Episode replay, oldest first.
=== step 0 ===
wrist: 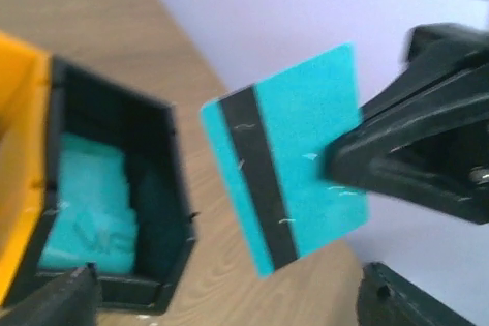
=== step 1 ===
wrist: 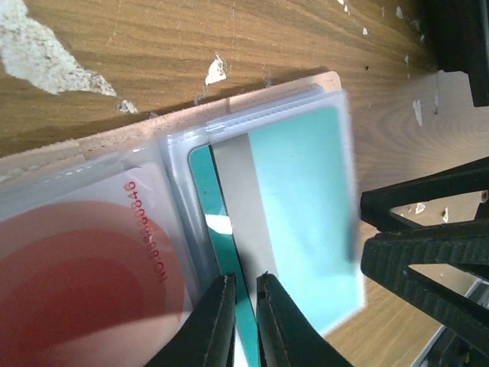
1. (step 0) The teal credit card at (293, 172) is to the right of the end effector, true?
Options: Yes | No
Yes
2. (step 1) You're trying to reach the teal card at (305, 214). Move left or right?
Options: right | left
right
